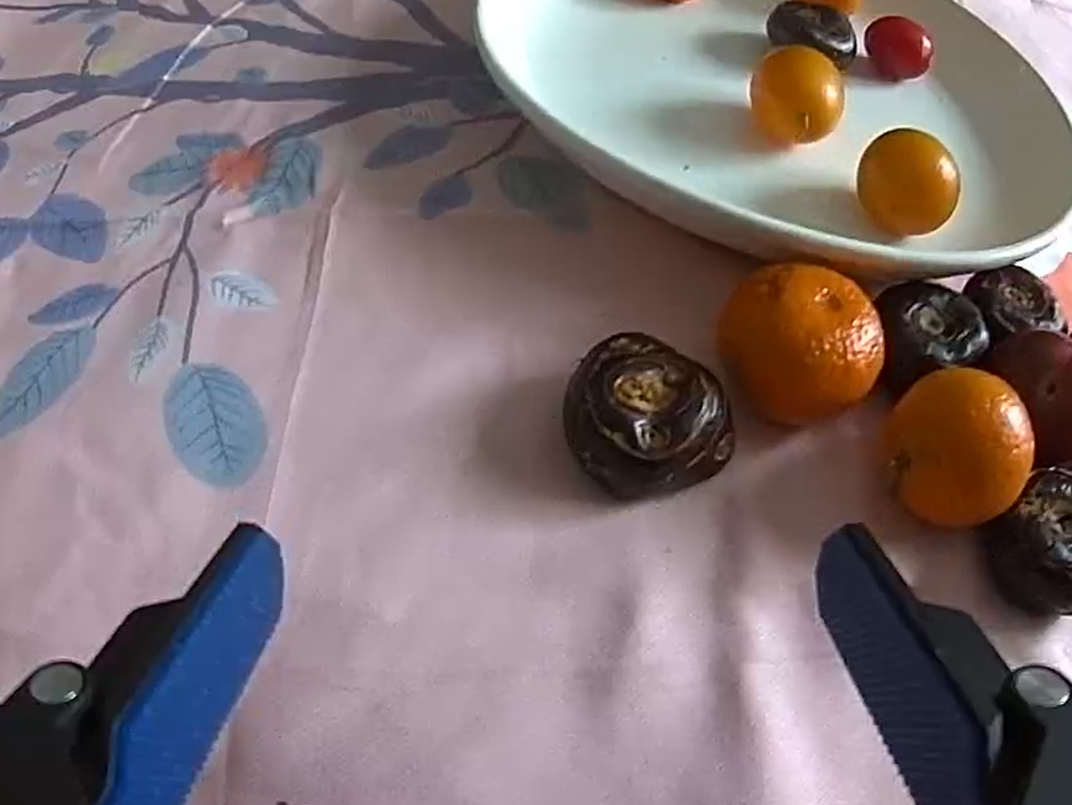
Pushing the white plate at [632, 83] to the dark wrinkled fruit at [645, 416] moves it, in depth from the camera, closer
Sliding the white plate at [632, 83] over to the dark wrinkled fruit at [645, 416] would move it in the image in this vertical direction: down.
